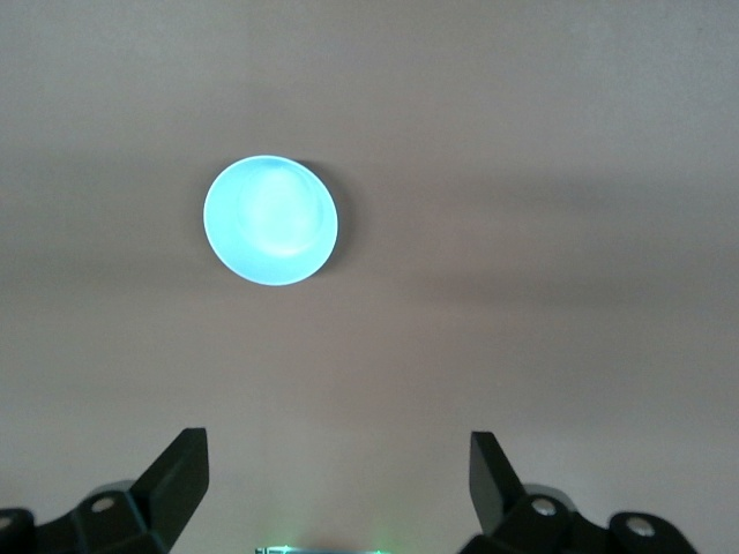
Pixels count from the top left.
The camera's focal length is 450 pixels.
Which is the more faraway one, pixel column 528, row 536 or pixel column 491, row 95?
pixel column 491, row 95

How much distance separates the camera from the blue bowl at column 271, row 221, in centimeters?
44.3 cm

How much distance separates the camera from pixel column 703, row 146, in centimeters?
41.5 cm

